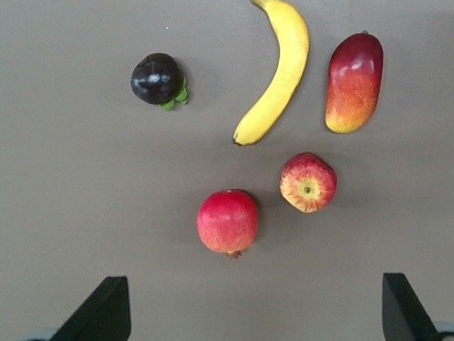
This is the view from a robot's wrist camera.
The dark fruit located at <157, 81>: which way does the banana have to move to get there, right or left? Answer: Left.
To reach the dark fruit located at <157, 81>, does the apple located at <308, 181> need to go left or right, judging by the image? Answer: Left.
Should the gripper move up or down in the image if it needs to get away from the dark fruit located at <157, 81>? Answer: Down.
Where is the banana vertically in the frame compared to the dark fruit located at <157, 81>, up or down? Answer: Up.
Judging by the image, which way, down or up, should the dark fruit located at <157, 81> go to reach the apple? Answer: Down.
